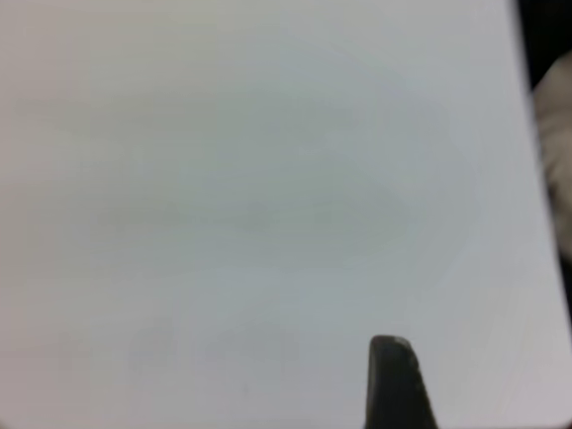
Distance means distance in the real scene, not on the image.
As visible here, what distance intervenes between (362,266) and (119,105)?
0.807ft

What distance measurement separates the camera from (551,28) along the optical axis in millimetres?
851

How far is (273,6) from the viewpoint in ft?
1.828

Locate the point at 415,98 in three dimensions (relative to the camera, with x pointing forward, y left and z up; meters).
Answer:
(0.533, -0.113, 0.102)

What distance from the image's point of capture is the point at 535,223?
0.498m

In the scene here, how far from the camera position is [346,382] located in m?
0.441

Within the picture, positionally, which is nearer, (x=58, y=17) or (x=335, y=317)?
(x=335, y=317)

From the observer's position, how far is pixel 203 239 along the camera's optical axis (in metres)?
0.475

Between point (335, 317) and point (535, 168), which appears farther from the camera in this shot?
point (535, 168)

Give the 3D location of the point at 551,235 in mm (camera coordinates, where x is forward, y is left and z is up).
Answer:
(497, -215, -17)

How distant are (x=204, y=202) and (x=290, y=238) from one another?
7.6 cm

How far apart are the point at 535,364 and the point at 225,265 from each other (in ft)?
0.800

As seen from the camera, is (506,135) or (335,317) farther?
(506,135)

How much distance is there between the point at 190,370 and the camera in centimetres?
43.8

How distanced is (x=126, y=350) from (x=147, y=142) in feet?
0.562

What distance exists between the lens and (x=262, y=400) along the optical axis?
433 mm

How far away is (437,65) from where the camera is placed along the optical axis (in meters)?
0.546

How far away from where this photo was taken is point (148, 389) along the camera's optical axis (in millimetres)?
431

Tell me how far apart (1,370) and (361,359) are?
39.3 cm

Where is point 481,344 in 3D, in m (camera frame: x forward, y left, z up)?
(0.458, -0.146, -0.098)

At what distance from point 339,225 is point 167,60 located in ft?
0.695
